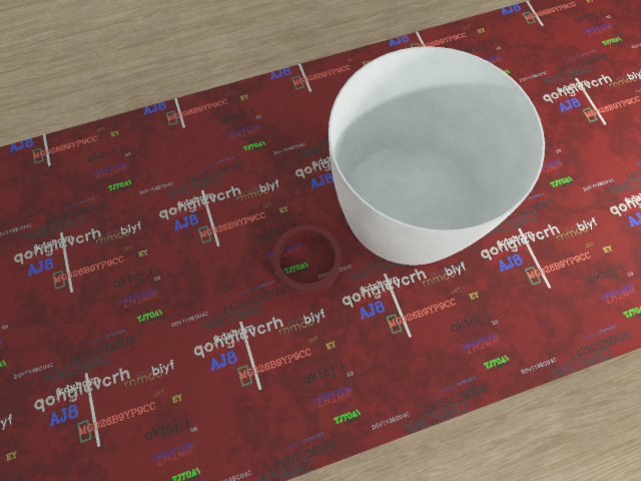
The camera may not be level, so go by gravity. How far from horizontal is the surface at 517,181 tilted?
84 degrees.
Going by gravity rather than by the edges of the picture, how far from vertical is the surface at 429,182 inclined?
90 degrees.
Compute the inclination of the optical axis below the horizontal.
69 degrees.
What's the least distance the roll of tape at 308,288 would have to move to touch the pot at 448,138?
26 mm.
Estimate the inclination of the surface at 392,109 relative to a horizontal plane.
81 degrees.
